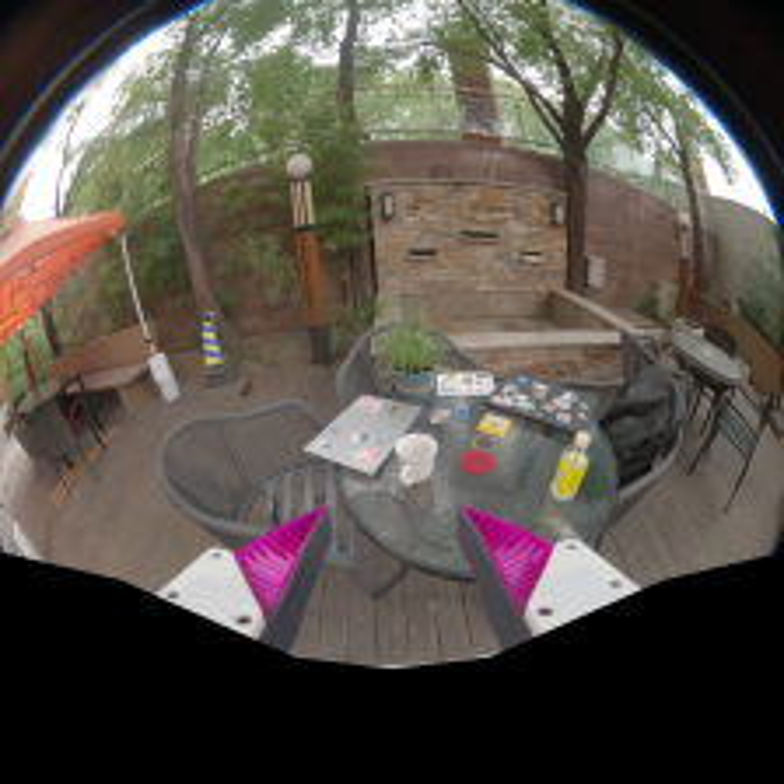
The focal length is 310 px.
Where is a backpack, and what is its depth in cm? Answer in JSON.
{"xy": [642, 425], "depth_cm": 74.8}
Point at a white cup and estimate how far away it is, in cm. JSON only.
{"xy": [414, 449], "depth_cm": 71.1}
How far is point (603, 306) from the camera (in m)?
3.76
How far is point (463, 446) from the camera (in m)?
0.81
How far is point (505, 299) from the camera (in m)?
3.64
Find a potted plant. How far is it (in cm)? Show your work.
Location: (411, 351)
Endpoints: (385, 335), (435, 384)
Span in the image = √((435 − 385)² + (384 − 335)²) = 70 px
Actual span ≈ 22.4 cm
Depth = focal length × actual span ÷ span in the image = 310 × 22.4 ÷ 70 = 99.2 cm
